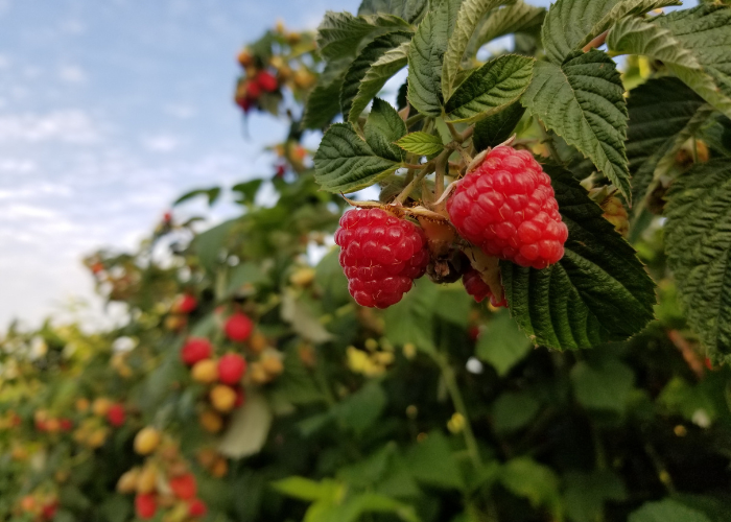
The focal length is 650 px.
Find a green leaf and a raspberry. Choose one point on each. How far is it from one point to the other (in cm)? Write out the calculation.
Green leaf: at (582, 281), depth: about 11.9 cm
Raspberry: at (510, 210), depth: about 11.0 cm
Offset across the image: about 2.0 cm
Depth offset = 11.9 - 11.0 = 0.9 cm
Straight-line distance = sqrt(offset across the image^2 + depth offset^2) = sqrt(2.0^2 + 0.9^2) = 2.2 cm
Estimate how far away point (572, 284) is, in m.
0.120
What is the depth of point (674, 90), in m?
0.144
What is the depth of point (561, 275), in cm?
12.0
